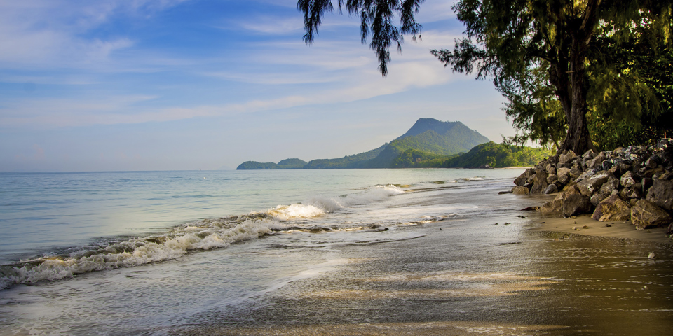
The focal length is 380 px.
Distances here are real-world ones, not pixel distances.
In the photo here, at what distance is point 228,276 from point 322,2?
4.61 metres

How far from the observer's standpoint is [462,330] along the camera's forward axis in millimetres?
2805

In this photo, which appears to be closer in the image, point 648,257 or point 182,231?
point 648,257

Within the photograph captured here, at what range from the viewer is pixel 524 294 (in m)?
3.55

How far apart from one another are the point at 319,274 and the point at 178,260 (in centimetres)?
305

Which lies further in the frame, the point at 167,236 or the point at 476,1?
the point at 476,1

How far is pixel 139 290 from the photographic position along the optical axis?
4711 millimetres

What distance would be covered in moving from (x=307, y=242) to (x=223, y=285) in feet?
11.9

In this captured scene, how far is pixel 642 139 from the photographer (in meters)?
21.1

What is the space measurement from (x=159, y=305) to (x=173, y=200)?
21.2m

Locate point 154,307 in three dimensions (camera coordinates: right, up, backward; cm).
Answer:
(-189, -146, -392)

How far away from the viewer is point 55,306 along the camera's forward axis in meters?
4.18

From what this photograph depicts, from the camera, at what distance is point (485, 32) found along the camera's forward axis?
18.7 m

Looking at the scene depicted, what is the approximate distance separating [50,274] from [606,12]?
1676cm

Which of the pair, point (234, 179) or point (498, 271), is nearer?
point (498, 271)

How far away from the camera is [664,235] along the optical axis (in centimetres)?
580

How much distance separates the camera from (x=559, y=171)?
17.7 meters

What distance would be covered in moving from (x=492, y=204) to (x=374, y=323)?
1298 centimetres

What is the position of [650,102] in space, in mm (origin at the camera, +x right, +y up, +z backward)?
(14890, 3111, -17875)

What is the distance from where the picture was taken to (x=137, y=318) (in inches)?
142

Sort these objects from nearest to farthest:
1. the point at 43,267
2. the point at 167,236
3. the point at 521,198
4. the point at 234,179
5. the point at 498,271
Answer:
the point at 498,271 < the point at 43,267 < the point at 167,236 < the point at 521,198 < the point at 234,179

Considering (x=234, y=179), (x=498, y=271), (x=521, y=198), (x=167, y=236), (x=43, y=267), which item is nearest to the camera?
(x=498, y=271)

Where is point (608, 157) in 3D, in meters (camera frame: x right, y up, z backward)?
(10.11, 0.38, -13.98)
